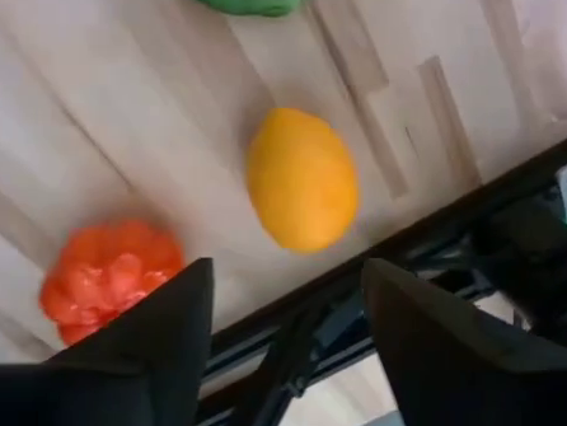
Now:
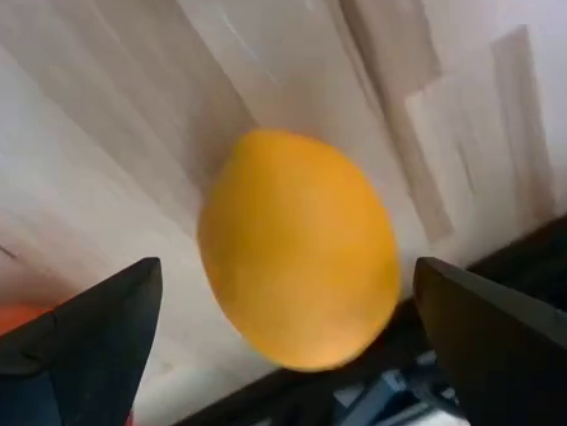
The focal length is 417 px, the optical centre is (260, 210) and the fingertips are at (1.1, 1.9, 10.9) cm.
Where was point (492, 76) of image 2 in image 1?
[421, 85]
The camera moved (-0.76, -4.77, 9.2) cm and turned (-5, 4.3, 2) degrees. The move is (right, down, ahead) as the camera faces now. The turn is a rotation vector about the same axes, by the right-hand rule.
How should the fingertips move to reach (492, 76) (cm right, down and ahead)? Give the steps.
Same point in image 1: (421, 85)
Lens distortion: small
Without the rotation = (421, 85) rotated by (5, -4.3, -2) degrees = (385, 43)
Parallax in x = 385 - 492 = -107 px
Pixels from centre = 385 - 260 = 125 px
Depth = (focal length * move right - pixels from centre * move ahead) / parallax = (417 * (-0.76) - 125 * 9.2) / (-107) = (-316.92 - 1150) / (-107) = -1466.92 / (-107) = 13.7 cm
Right of the camera = (x - centre x) * depth / focal length = (492 - 260) * 13.7 / 417 = 7.6 cm
Down from the camera = (y - centre y) * depth / focal length = (76 - 210) * 13.7 / 417 = -4.4 cm
From the fingertips = (right, down, depth) - fingertips = (7.6, -4.4, 13.7) - (1.1, 1.9, 10.9) = (6.5, -6.3, 2.8) cm
Is that point where the fingertips would close? no
